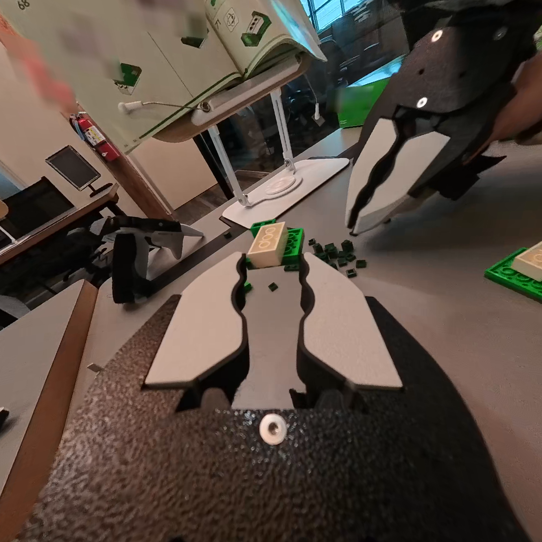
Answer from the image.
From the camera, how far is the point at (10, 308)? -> About 1.624 m.
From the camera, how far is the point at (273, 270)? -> About 0.265 m.
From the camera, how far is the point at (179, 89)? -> About 0.268 m.
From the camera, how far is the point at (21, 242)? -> About 1.215 m.
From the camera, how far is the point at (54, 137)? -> About 2.588 m.
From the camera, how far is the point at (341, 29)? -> About 3.017 m.
